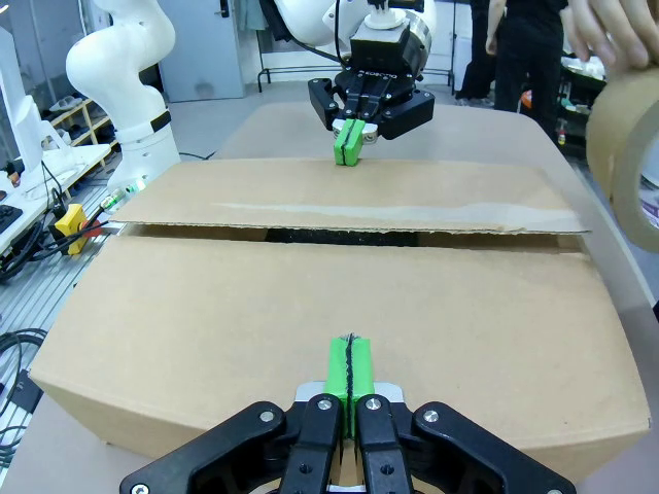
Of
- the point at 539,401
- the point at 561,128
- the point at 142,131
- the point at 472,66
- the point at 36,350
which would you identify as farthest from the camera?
the point at 472,66

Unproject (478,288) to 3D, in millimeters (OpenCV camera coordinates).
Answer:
(80, 17, 190)

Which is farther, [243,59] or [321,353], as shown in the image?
[243,59]

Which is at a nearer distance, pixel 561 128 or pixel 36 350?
pixel 36 350

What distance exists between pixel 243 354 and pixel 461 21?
4052 millimetres

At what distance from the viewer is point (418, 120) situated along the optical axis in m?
0.32

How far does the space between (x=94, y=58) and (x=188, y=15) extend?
3.49 m

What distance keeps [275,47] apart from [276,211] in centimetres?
405.3

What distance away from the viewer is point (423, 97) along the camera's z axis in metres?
0.32

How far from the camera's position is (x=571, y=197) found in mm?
441

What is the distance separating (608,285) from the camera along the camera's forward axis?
31.9cm

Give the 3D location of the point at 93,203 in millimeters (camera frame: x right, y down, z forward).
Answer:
(-592, -133, 791)

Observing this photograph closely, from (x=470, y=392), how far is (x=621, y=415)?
0.274 ft

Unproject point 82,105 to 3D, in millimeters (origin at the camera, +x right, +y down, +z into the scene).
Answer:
(-1963, -1197, 2312)

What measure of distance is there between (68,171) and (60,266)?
1.141ft

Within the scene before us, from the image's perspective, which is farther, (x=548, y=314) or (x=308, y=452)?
(x=548, y=314)

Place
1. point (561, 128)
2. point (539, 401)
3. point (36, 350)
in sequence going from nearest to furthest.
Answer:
1. point (539, 401)
2. point (36, 350)
3. point (561, 128)

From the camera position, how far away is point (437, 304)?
0.606ft

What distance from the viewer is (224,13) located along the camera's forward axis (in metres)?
2.98

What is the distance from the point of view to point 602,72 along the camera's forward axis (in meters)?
1.89

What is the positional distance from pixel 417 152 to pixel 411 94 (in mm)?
230

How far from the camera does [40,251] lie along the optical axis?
61.6cm

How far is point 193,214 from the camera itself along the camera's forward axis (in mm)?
255
